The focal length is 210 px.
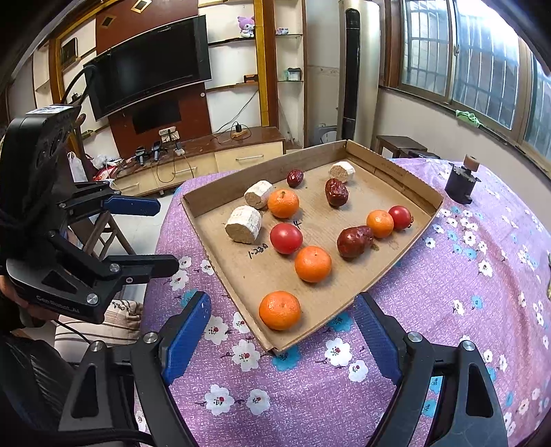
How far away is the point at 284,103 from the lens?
174.1cm

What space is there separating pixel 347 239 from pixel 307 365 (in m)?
0.121

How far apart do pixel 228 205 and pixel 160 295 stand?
0.143 m

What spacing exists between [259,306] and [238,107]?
2.059 m

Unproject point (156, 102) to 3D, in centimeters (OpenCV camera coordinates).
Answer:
(-114.2, -123.1, 141.0)

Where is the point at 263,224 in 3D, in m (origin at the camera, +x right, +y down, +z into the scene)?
(-0.020, -0.014, 0.246)

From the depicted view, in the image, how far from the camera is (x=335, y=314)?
0.140 metres

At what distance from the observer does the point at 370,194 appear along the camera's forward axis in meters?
0.291

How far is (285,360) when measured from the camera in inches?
5.85

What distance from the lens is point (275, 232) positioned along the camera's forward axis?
0.206 m

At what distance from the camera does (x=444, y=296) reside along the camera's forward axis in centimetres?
17.3

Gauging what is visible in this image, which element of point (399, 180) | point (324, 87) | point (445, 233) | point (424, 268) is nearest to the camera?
point (424, 268)

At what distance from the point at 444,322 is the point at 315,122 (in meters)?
2.177

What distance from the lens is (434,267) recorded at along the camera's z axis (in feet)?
0.668

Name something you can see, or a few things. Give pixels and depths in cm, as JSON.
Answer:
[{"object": "tomato", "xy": [285, 238], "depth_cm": 20.1}]

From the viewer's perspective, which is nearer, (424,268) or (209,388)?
(209,388)

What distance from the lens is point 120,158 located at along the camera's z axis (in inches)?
65.48

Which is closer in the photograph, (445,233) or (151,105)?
(445,233)
